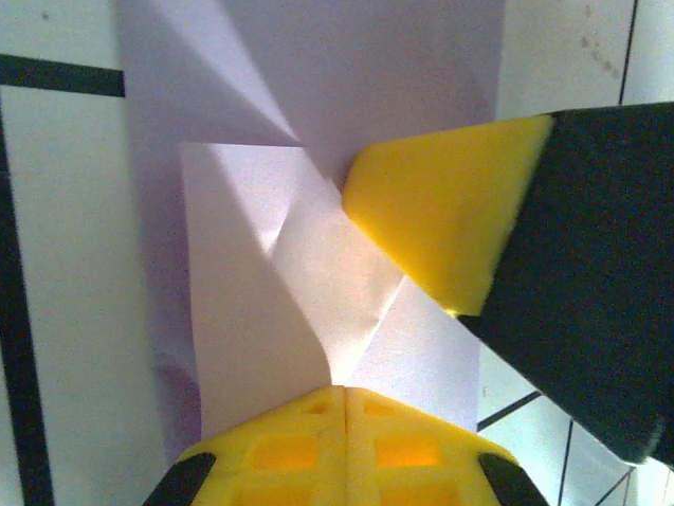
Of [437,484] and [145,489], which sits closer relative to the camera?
[437,484]

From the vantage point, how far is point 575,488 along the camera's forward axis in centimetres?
21.6

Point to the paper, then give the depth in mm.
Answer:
(242, 318), 85 mm

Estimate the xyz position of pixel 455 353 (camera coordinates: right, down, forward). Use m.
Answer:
(0.037, 0.031, 0.130)

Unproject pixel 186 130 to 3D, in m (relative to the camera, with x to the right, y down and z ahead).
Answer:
(-0.026, -0.021, 0.072)

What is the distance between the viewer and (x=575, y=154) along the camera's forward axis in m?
0.061

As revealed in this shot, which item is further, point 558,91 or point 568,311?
point 558,91

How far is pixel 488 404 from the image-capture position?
0.148 meters

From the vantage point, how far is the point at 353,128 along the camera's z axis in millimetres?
93

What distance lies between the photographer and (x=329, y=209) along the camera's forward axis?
92mm

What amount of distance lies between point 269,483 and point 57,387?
1.52 inches

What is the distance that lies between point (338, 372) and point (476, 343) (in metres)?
0.057

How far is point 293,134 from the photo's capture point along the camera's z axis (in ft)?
0.276

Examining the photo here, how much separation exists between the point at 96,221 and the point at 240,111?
1.24 inches

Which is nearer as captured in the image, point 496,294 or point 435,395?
point 496,294

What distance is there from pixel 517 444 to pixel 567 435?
0.047m

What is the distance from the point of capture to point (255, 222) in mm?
83

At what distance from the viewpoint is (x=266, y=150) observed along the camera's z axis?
0.267ft
